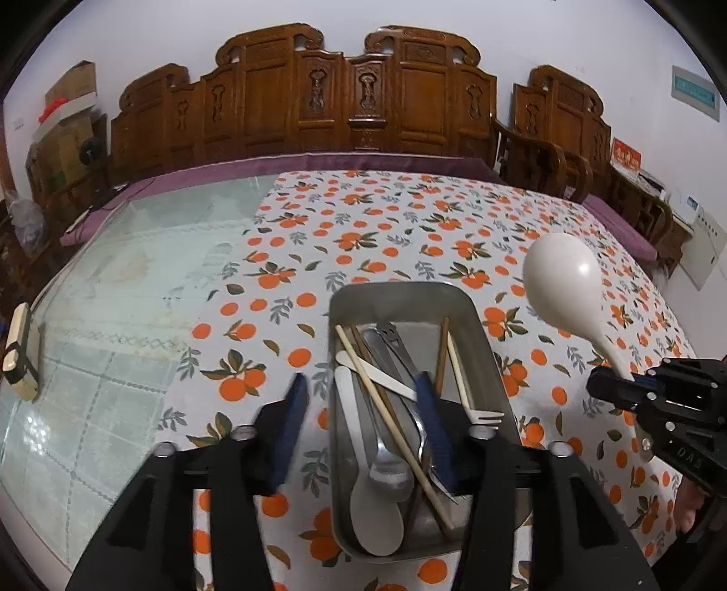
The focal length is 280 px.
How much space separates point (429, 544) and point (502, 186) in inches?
28.21

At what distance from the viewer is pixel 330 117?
100.1 cm

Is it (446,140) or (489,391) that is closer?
(489,391)

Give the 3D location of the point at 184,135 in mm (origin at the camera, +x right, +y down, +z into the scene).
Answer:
(-897, -872, 985)

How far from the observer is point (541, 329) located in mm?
277

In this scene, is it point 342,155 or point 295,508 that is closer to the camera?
point 295,508

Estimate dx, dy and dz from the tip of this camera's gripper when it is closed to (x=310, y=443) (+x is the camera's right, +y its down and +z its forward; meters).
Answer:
(-0.040, 0.068, 0.064)

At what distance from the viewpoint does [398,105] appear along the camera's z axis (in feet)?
3.190

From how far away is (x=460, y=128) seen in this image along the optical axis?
101.1 centimetres

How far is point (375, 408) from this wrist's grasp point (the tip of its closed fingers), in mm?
96

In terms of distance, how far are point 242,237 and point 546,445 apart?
458mm

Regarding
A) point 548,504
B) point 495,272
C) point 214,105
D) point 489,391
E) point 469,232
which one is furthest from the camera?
point 214,105

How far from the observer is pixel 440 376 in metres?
0.231

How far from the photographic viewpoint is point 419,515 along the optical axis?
0.514 ft

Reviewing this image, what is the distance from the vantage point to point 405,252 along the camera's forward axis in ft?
1.192

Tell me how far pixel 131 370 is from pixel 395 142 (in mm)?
1222

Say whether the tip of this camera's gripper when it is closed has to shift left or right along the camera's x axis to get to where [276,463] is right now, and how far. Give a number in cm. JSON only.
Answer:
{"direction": "left", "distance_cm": 2.6}

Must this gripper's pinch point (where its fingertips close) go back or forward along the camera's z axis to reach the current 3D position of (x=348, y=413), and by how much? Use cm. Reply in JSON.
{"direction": "forward", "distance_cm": 7.5}

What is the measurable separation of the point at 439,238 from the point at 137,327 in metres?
0.436

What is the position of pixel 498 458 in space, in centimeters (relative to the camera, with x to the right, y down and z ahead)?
(3.8, 4.2, 6.4)

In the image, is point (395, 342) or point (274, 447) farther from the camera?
point (395, 342)

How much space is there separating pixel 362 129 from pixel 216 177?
64.8cm

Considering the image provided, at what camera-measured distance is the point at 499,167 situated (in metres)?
0.995

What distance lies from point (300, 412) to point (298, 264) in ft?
0.869

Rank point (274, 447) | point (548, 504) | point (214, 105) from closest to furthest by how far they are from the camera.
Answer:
point (548, 504)
point (274, 447)
point (214, 105)

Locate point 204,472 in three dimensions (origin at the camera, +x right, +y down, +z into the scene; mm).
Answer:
(-47, 48, 63)

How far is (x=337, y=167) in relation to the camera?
2.981ft
